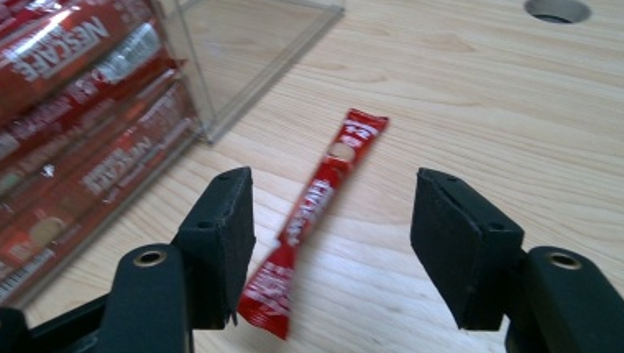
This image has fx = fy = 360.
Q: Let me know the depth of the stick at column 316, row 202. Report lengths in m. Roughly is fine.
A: 0.17 meters
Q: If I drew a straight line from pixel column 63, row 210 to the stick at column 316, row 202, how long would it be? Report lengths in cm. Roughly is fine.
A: 12 centimeters
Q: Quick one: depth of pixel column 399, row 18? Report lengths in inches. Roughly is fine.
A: 12 inches
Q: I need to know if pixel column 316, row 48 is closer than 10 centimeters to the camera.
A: no
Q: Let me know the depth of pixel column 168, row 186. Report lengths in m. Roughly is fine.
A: 0.21 meters
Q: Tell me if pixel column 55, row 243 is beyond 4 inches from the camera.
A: yes
